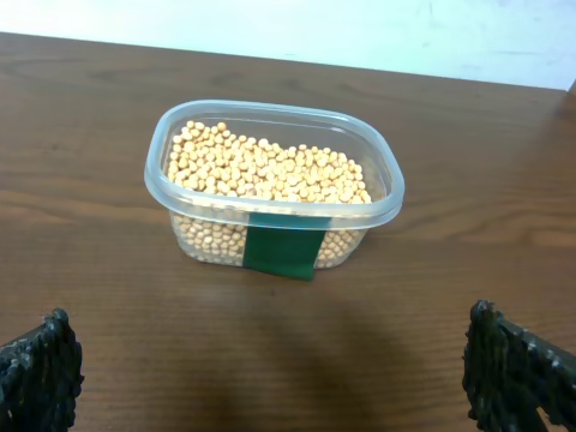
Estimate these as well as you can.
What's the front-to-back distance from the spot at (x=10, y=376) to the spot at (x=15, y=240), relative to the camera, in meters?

Roughly 0.186m.

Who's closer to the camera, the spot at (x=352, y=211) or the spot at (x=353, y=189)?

The spot at (x=352, y=211).

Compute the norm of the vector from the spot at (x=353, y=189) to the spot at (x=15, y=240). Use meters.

Roughly 0.234m.

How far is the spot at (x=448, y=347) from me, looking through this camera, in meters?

Roughly 0.249m.

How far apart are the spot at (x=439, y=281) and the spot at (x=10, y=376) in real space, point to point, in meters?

Roughly 0.275m.

